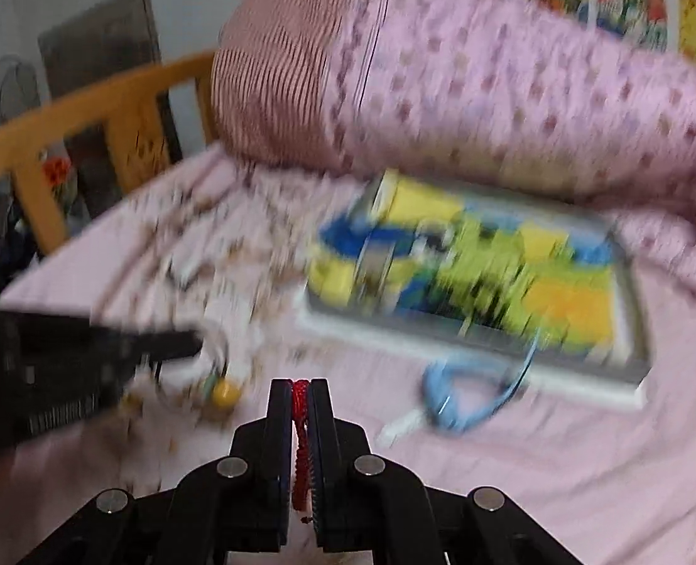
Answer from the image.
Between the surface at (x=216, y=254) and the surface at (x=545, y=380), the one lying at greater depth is the surface at (x=216, y=254).
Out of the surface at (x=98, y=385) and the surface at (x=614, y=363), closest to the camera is the surface at (x=98, y=385).
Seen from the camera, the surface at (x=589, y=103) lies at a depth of 352 millimetres.
